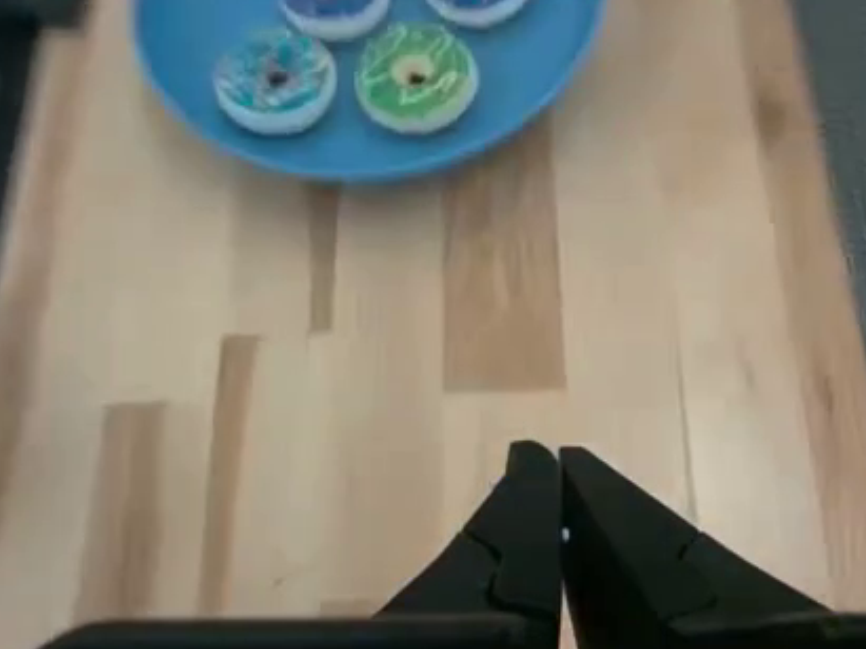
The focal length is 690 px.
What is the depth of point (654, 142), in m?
0.286
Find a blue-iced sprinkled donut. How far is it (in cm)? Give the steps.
Pixel: (274, 76)
Opposite edges: (213, 82), (336, 82)
Size in pixels = 336 - 213 = 123 px
Physical size ≈ 4.9 cm
Distance from the camera = focal length * physical size / size in pixels = 690 * 4.9 / 123 = 27.5 cm
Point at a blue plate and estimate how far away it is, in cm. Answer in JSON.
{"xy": [201, 9], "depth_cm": 29.5}
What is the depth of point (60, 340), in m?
0.262
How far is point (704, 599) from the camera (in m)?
0.060
